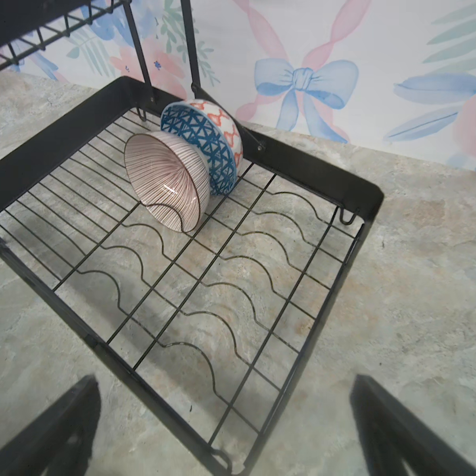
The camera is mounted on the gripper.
From the wrist cam's viewpoint, getting the tool on the blue-patterned bowl at 200,143 means going up.
Projected onto the approach axis, the distance from the fingertips to the blue-patterned bowl at 200,143 comes to 24.3 centimeters.
The separation between the fingertips and the pink striped bowl at 166,181 measures 28.7 centimeters.
Relative to the jaws, the side-to-side position of the blue-patterned bowl at 200,143 is 2.6 centimeters left.
